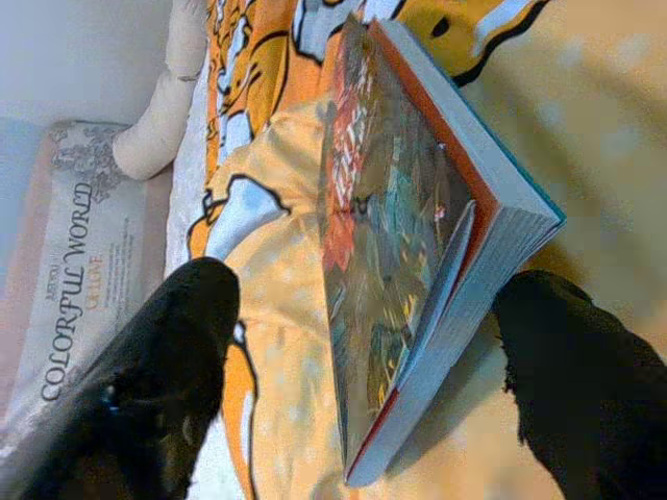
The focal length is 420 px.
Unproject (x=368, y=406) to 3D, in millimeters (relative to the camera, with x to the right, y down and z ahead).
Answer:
(13, 55, 145)

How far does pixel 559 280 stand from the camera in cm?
9.0

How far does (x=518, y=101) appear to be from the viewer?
0.14 metres

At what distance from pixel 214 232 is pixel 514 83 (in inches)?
10.73

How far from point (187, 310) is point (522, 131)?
11.9cm

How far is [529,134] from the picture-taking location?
0.441 ft

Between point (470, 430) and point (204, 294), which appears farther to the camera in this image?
point (470, 430)

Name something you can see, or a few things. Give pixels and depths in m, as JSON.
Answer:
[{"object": "book", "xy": [416, 239], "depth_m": 0.112}]

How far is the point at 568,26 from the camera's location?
0.413 ft

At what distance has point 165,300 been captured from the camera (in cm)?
7.9

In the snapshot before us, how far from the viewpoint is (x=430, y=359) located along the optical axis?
4.43 inches

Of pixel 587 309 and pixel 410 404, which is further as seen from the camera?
pixel 410 404

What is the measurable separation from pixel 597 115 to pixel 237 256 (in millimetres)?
268

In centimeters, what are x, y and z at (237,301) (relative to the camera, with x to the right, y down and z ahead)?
(-2.1, 1.3, 9.7)

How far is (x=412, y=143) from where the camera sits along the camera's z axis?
0.409 feet

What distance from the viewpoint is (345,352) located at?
176 mm

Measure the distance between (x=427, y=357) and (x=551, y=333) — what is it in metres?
0.04
